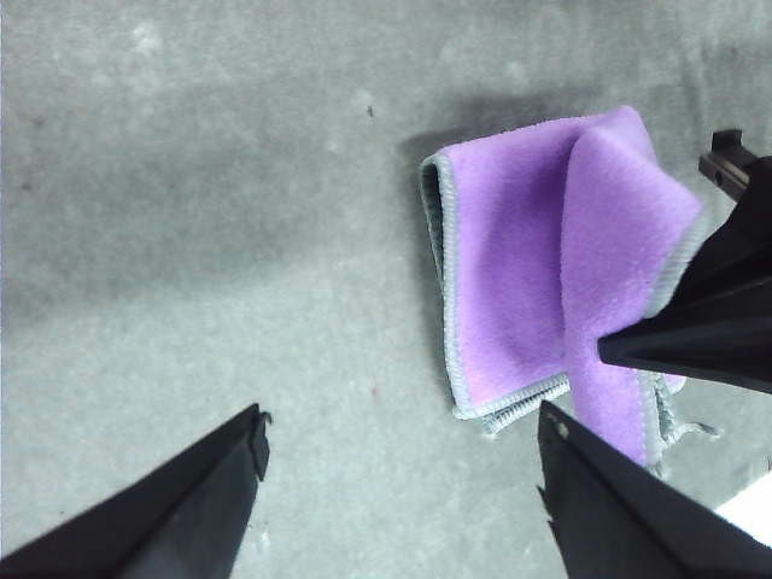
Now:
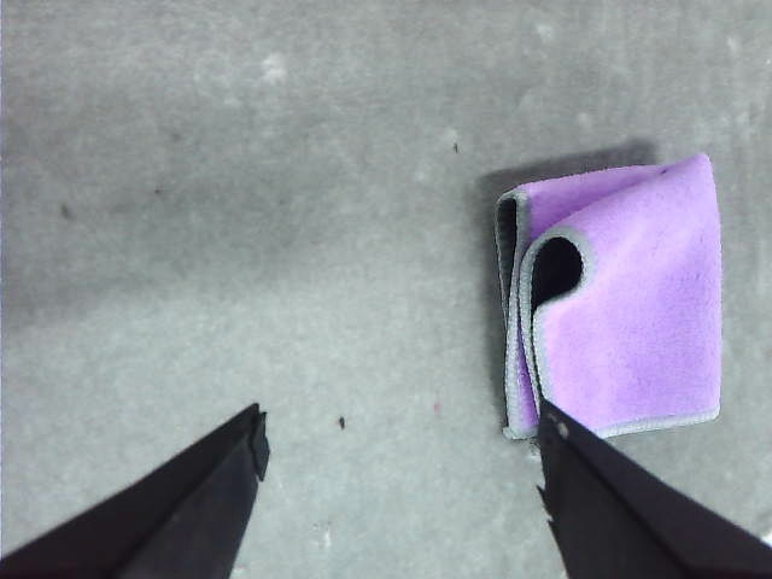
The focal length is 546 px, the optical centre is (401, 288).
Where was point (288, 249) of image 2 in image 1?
[186, 237]
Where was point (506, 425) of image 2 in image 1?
[453, 404]
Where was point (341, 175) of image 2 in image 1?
[240, 151]
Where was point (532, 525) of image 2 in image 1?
[491, 503]
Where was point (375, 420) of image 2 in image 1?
[306, 412]
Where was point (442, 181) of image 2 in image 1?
[357, 149]
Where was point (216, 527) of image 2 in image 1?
on the gripper
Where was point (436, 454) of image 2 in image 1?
[378, 440]
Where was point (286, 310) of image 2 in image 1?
[191, 304]
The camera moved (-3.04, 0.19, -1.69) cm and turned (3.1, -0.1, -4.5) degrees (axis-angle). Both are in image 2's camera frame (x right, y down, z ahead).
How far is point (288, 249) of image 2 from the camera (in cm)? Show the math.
Match in image 1: (186, 237)
Lens distortion: small
With the camera's turn undone = (186, 237) rotated by (-3.1, 0.1, 4.5) degrees = (192, 250)
Disparity in x = 192 - 288 = -96 px
Pixels from centre = 192 - 401 = -209 px
Depth = (focal length * move right - pixels from centre * move ahead) / disparity = (546 * (-3.04) - (-209) * (-1.69)) / (-96) = (-1659.84 - 353.21) / (-96) = -2013.05 / (-96) = 21.0 cm
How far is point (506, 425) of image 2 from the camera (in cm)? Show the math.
Match in image 1: (453, 404)
Lens distortion: small
With the camera's turn undone = (453, 404) rotated by (-3.1, 0.1, 4.5) degrees = (444, 439)
Disparity in x = 444 - 506 = -62 px
Pixels from centre = 444 - 401 = 43 px
Depth = (focal length * move right - pixels from centre * move ahead) / disparity = (546 * (-3.04) - 43 * (-1.69)) / (-62) = (-1659.84 - (-72.67)) / (-62) = -1587.17 / (-62) = 25.6 cm
